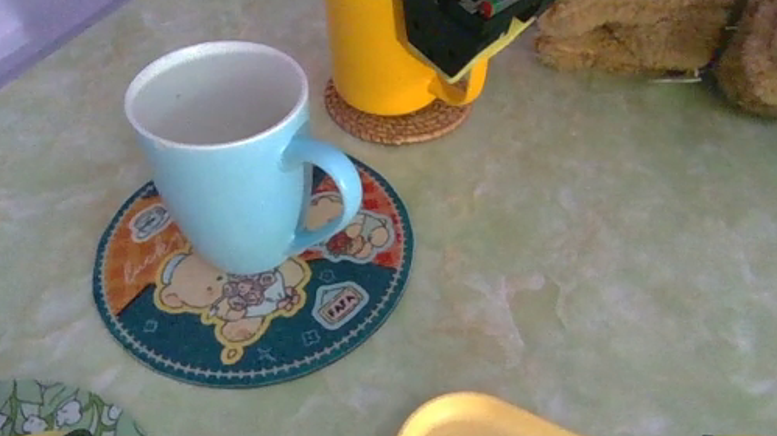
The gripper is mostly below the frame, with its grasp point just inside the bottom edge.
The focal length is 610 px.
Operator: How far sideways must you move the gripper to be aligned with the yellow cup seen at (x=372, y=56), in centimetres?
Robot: 1.4 left
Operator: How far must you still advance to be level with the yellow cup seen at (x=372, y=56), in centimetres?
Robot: 30.7
